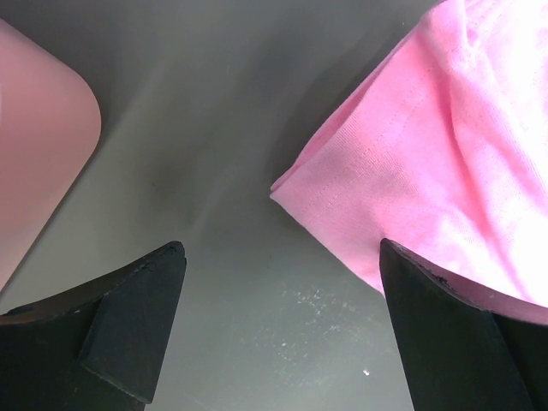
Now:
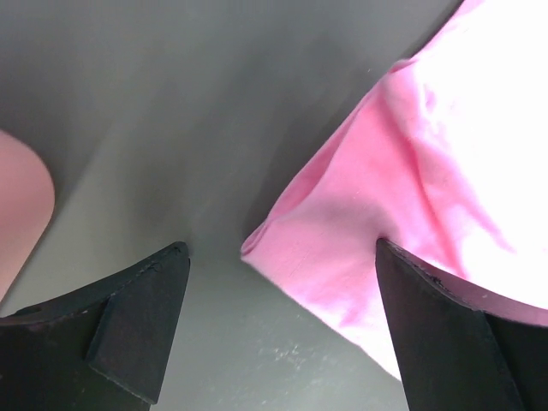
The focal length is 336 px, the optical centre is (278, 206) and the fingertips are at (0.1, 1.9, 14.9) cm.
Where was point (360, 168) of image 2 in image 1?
[389, 109]
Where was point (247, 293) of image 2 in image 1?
[274, 232]
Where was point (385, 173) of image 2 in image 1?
[414, 116]
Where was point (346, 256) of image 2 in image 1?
[369, 204]
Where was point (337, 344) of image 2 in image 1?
[358, 291]
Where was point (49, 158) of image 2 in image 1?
[98, 92]
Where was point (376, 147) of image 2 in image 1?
[411, 89]
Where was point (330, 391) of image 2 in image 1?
[348, 338]
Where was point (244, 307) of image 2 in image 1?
[270, 247]
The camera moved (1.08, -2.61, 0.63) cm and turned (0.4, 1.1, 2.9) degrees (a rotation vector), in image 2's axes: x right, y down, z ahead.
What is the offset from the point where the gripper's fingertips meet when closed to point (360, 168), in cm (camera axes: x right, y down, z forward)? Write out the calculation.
In image 1: (389, 109)
Lens distortion: small
With the camera's turn undone = (389, 109) rotated by (-0.4, -1.1, -2.9) degrees = (377, 107)
Shift in y = 107 − 168 = -61 px
Pixels from centre = 107 − 206 = -99 px
Depth = (focal length × move down − pixels from centre × move ahead) / shift = (336 × (-2.61) − (-99) × 0.63) / (-61) = (-876.96 − (-62.37)) / (-61) = -814.59 / (-61) = 13.4 cm
Right of the camera = (x − centre x) × depth / focal length = (360 − 278) × 13.4 / 336 = 3.3 cm
Down from the camera = (y − centre y) × depth / focal length = (168 − 206) × 13.4 / 336 = -1.5 cm
From the fingertips = (right, down, depth) − fingertips = (3.3, -1.5, 13.4) − (0.1, 1.9, 14.9) = (3.2, -3.4, -1.5) cm
If I closed now, would that point be between the fingertips? no
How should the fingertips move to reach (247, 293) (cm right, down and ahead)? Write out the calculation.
In image 1: (274, 232)
Lens distortion: small
With the camera's turn undone = (274, 232) rotated by (-0.4, -1.1, -2.9) degrees = (269, 235)
Shift in y = 235 − 293 = -58 px
Pixels from centre = 235 − 206 = 29 px
Depth = (focal length × move down − pixels from centre × move ahead) / shift = (336 × (-2.61) − 29 × 0.63) / (-58) = (-876.96 − 18.27) / (-58) = -895.23 / (-58) = 15.4 cm
Right of the camera = (x − centre x) × depth / focal length = (247 − 278) × 15.4 / 336 = -1.4 cm
Down from the camera = (y − centre y) × depth / focal length = (293 − 206) × 15.4 / 336 = 4.0 cm
From the fingertips = (right, down, depth) − fingertips = (-1.4, 4.0, 15.4) − (0.1, 1.9, 14.9) = (-1.5, 2.1, 0.5) cm
If I closed now, would that point be between the fingertips? maybe
